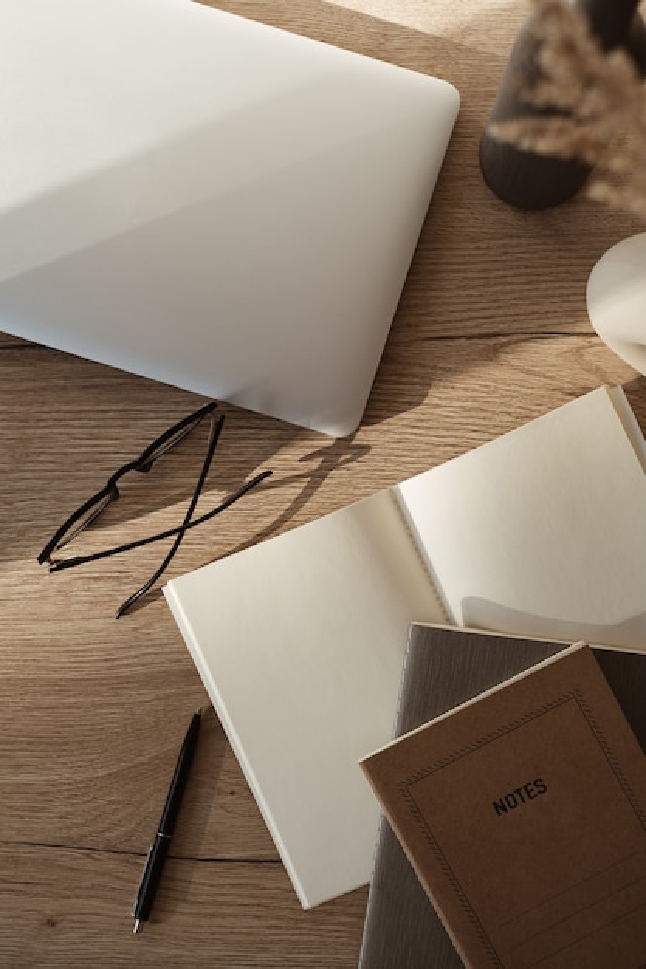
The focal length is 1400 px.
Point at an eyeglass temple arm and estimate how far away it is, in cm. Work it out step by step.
Location: (161, 533)
Edges: (51, 571), (271, 472)
Span in pixels = √((271 − 51)² + (571 − 472)²) = 241 px
Real span ≈ 14.3 cm
Distance = focal length × real span / span in pixels = 1400 × 14.3 / 241 = 83.1 cm
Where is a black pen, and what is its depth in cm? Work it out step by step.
Location: (164, 827)
Edges: (135, 932), (199, 711)
Span in pixels = √((199 − 135)² + (932 − 711)²) = 230 px
Real span ≈ 13.5 cm
Distance = focal length × real span / span in pixels = 1400 × 13.5 / 230 = 82.2 cm
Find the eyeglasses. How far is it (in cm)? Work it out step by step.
Location: (112, 496)
Edges: (50, 570), (223, 421)
Span in pixels = √((223 − 50)² + (570 − 421)²) = 228 px
Real span ≈ 13.6 cm
Distance = focal length × real span / span in pixels = 1400 × 13.6 / 228 = 83.5 cm
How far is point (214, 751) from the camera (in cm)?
83.2
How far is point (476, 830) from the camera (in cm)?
76.7
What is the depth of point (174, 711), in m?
0.835
